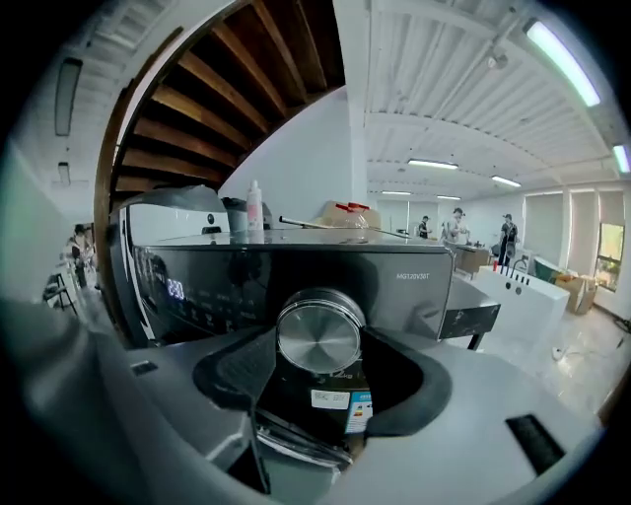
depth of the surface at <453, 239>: 3.11 m
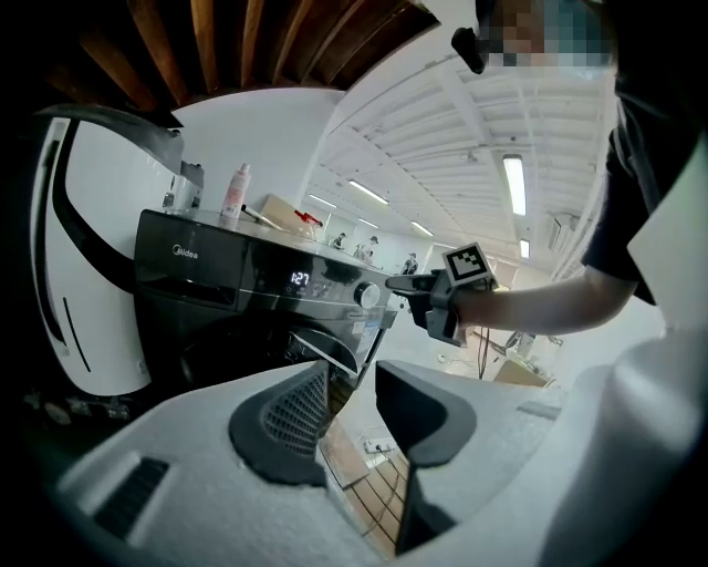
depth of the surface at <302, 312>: 0.33 m
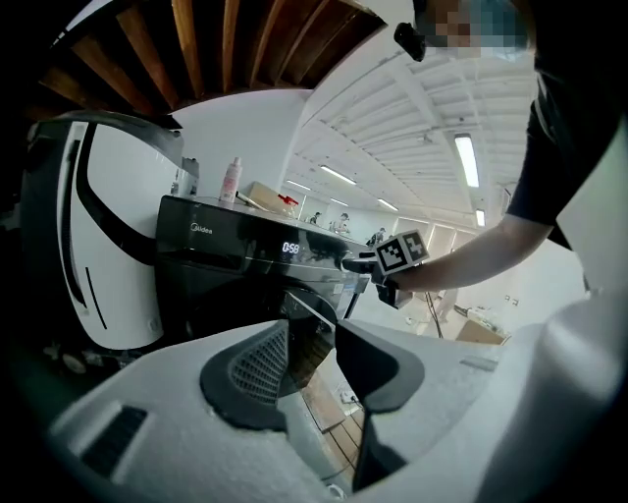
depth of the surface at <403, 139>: 1.86 m
